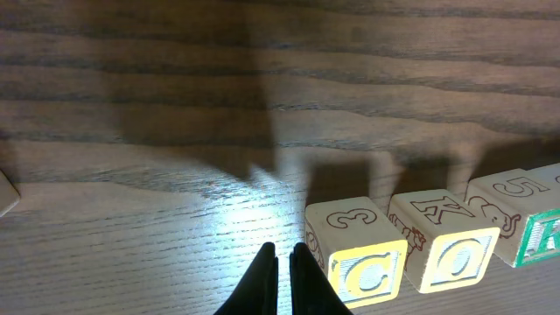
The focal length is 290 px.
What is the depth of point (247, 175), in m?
0.111
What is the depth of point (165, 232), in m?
0.113
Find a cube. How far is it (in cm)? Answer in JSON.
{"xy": [356, 244], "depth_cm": 9.8}
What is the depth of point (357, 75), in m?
0.104
